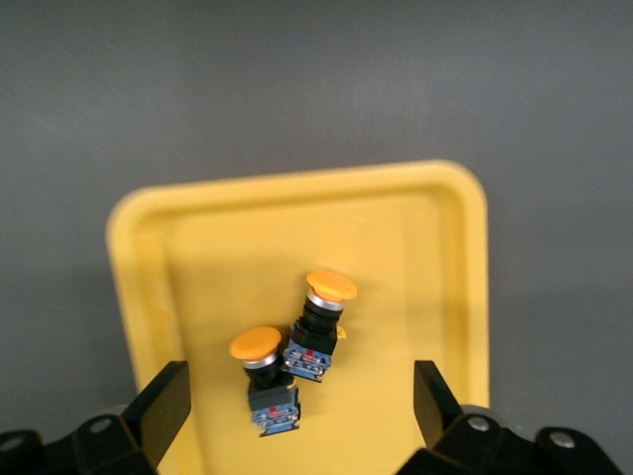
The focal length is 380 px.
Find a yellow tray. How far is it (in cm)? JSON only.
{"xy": [212, 257], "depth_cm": 30.0}
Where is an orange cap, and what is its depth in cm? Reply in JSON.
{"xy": [255, 343], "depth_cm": 28.6}
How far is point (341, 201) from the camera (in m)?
0.294
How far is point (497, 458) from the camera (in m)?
0.093
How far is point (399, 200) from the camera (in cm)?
29.5
